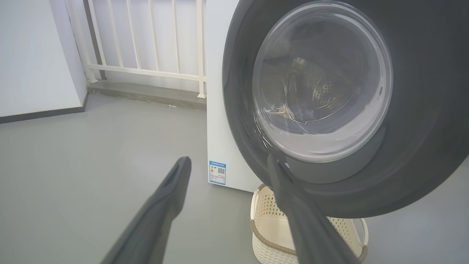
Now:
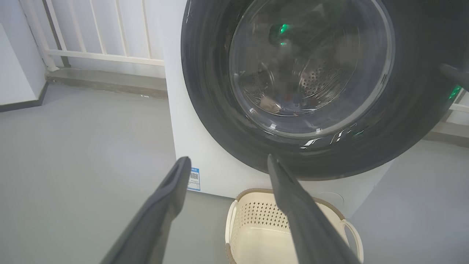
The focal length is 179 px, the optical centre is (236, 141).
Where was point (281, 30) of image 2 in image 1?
[299, 52]
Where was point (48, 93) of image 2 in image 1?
[89, 101]
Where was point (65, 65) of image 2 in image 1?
[102, 78]
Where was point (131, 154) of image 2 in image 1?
[163, 153]
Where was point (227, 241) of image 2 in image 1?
[252, 218]
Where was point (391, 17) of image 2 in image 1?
[385, 40]
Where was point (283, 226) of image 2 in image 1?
hidden
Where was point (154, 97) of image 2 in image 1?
[180, 107]
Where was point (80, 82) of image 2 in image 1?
[116, 92]
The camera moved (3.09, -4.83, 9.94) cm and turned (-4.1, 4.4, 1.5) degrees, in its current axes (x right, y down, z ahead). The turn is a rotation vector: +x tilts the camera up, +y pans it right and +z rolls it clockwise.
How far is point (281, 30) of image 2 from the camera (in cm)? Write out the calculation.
Same point in image 1: (299, 52)
Lens distortion: small
Without the rotation = (299, 52) rotated by (4.1, -4.4, -1.5) degrees = (284, 36)
Parallax in y = 36 - 30 = 6 px, too small to triangulate
Estimated depth ~ 34.0 cm
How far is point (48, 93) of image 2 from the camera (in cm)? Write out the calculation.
Same point in image 1: (89, 101)
Lens distortion: too large to triangulate
Estimated depth ~ 130.0 cm
